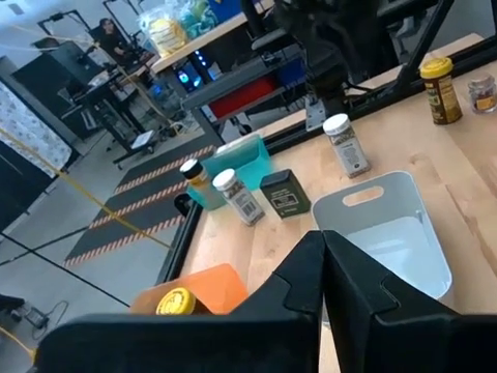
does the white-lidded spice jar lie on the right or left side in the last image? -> right
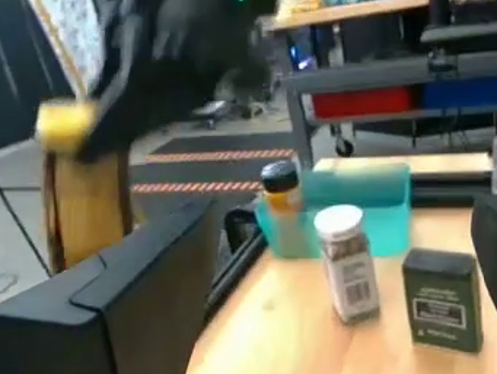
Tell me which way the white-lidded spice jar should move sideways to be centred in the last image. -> left
